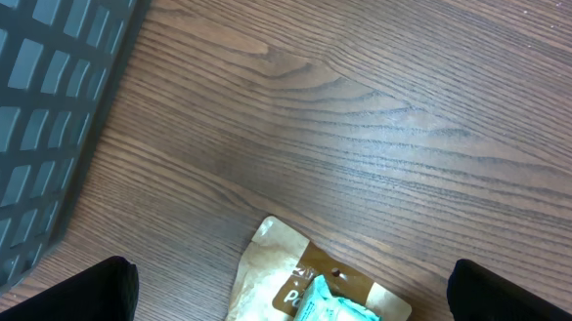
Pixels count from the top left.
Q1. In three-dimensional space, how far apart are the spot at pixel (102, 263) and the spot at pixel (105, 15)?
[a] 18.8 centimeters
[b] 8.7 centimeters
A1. a

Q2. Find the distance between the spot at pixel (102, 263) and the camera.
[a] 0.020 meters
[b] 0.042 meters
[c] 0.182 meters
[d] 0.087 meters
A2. d

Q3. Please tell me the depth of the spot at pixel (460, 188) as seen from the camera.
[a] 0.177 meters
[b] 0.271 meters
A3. b

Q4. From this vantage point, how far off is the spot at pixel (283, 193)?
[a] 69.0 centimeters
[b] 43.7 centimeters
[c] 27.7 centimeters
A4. c

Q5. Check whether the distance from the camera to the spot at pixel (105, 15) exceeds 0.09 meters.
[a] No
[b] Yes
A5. b

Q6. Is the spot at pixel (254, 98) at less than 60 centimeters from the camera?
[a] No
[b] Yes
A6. b

